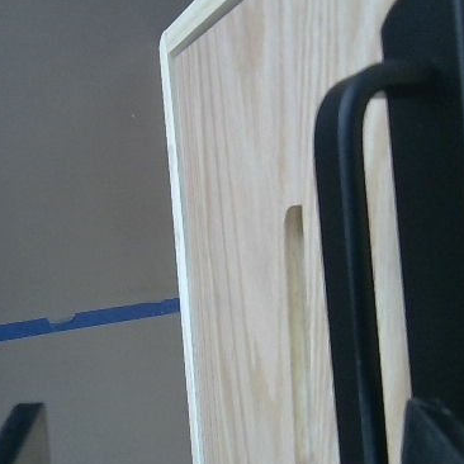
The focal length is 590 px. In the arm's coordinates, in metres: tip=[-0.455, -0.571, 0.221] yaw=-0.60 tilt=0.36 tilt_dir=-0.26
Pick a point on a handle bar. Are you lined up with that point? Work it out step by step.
Handle bar: at (355, 304)
Where the gripper would land: (89, 313)
Error right in the picture ≈ 0.026 m
Error up in the picture ≈ 0.033 m
Picture right, in the arm's axes = (cos(yaw), sin(yaw)) = (cos(-0.60), sin(-0.60)) = (0.825, -0.565)
Picture up, in the arm's axes = (-sin(yaw), cos(yaw)) = (0.565, 0.825)
Move = error right × picture right + error up × picture up = 0.026 × (0.825, -0.565) + 0.033 × (0.565, 0.825) = (0.040, 0.013) m
New position = tip + move = (-0.455, -0.571) + (0.040, 0.013) = (-0.415, -0.558) m
Distance to move = √(0.040² + 0.013²) = 0.042 m
Lined up (within 0.02 m)? 0.042 ≥ 0.02, so no
